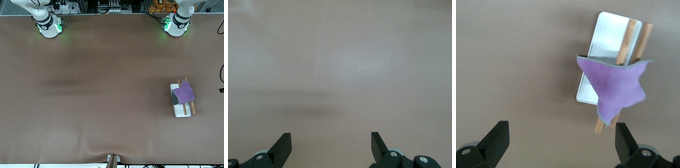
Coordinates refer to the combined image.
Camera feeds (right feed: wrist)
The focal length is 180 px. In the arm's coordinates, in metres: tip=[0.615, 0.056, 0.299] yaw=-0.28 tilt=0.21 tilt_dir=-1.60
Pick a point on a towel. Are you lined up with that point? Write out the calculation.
Towel: pixel (617, 88)
Going straight down, the gripper lands at: (563, 53)
Gap right in the image ≈ 0.100 m
Gap up in the image ≈ -0.037 m
Image right, in the arm's axes = (cos(yaw), sin(yaw)) = (cos(-0.28), sin(-0.28)) = (0.961, -0.276)
Image up, in the arm's axes = (-sin(yaw), cos(yaw)) = (0.276, 0.961)
Move = gap right · image right + gap up · image up = 0.100 · (0.961, -0.276) + (-0.037) · (0.276, 0.961) = (0.086, -0.063) m
New position = tip + move = (0.615, 0.056) + (0.086, -0.063) = (0.701, -0.007) m
Distance to move = √(0.086² + (-0.063)²) = 0.107 m
Lined up (within 0.02 m)? 0.107 ≥ 0.02, so no
